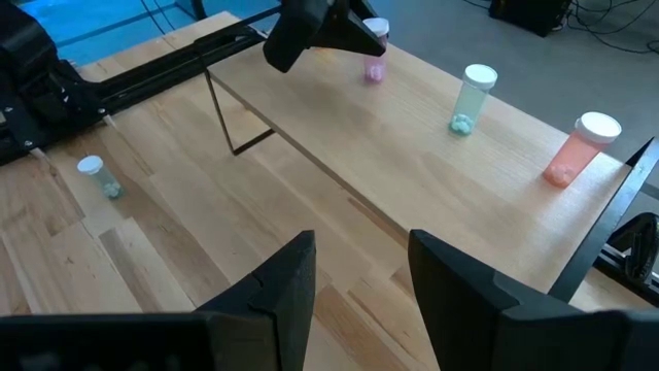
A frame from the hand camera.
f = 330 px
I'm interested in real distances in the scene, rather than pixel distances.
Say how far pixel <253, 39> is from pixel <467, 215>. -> 23.4 inches.
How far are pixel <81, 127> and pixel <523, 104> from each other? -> 80.4 inches.
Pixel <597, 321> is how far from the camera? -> 1.5 inches.
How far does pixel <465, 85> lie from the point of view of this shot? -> 11.3 inches.
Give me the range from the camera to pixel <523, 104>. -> 74.5 inches.
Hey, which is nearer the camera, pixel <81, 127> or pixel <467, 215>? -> Pixel <467, 215>.
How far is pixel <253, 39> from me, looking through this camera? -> 26.9 inches.
